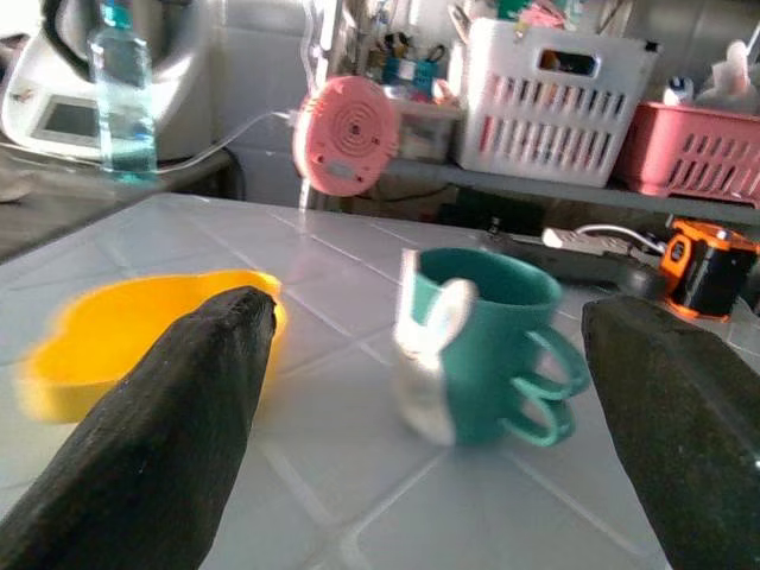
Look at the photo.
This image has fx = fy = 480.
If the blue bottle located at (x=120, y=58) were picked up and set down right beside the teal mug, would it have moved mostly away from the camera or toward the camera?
toward the camera
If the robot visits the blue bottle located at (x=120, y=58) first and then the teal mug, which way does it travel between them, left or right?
right
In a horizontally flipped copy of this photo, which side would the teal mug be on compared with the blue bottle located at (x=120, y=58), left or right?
left
